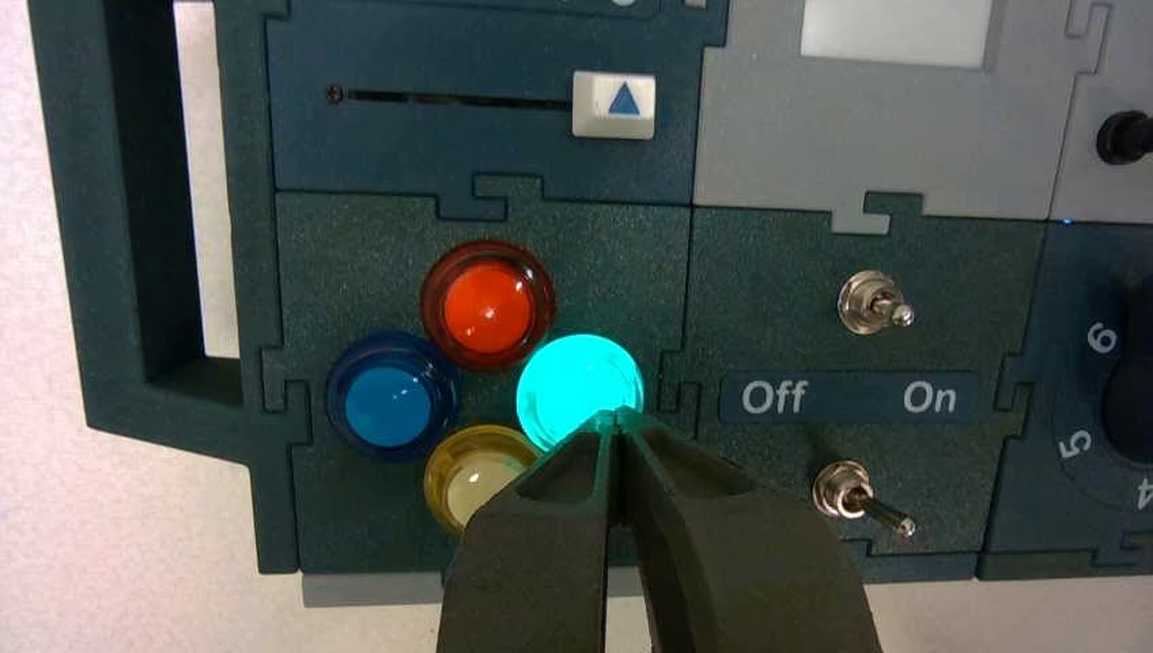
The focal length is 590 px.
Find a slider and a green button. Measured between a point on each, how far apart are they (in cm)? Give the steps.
Slider: pixel (613, 104), depth ≈ 12.5 cm
Green button: pixel (577, 388), depth ≈ 14.5 cm
Difference across the image ≈ 6.3 cm
Depth difference = 14.5 - 12.5 = 2.0 cm
Distance = √(difference across the image² + depth difference²) = √(6.3² + 2.0²) = 6.6 cm
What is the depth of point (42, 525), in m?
0.231
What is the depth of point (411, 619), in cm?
25.7
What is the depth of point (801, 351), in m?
0.157
